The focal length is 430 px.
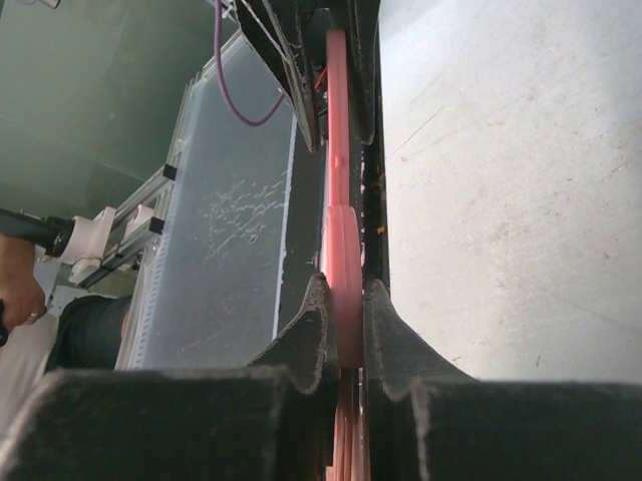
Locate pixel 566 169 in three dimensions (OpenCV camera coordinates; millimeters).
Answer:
(168, -49, 283)

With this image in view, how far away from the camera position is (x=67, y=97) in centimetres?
138.8

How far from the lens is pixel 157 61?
1.39m

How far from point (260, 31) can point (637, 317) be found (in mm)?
250

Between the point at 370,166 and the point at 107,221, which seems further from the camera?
the point at 107,221

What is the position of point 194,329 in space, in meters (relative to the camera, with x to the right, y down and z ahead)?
(-0.172, 0.122, 0.608)

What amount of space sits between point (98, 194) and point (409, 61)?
147.1 cm

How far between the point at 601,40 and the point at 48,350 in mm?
1151

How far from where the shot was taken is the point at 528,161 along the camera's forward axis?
0.31 metres

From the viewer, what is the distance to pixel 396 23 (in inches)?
19.72

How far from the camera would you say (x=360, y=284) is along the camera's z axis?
0.13m

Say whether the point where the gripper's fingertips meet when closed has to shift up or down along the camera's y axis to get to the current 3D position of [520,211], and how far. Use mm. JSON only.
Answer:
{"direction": "up", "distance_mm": 37}

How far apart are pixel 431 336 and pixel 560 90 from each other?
0.680ft

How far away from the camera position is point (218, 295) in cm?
58.8

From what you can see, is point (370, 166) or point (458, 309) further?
point (370, 166)

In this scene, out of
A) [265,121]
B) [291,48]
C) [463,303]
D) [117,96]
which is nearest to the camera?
[291,48]

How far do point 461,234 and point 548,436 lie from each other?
315 mm

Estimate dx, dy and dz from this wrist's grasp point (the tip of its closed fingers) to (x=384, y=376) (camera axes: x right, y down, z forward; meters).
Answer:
(0.000, 0.006, -0.076)

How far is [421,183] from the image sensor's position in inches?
15.02

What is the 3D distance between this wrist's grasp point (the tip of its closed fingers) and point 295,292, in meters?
0.32

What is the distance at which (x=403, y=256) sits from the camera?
0.37m

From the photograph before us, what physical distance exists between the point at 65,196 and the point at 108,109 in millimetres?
372

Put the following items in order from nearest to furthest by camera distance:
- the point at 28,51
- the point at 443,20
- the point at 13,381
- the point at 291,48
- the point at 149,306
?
the point at 291,48
the point at 443,20
the point at 149,306
the point at 13,381
the point at 28,51

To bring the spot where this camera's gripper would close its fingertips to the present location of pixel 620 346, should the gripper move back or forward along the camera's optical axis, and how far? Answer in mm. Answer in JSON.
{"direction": "forward", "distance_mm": 76}

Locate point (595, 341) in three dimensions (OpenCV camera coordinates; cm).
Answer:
(15.8, 5.8, 23.5)

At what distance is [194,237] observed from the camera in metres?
0.72

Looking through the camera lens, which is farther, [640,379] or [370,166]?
[370,166]
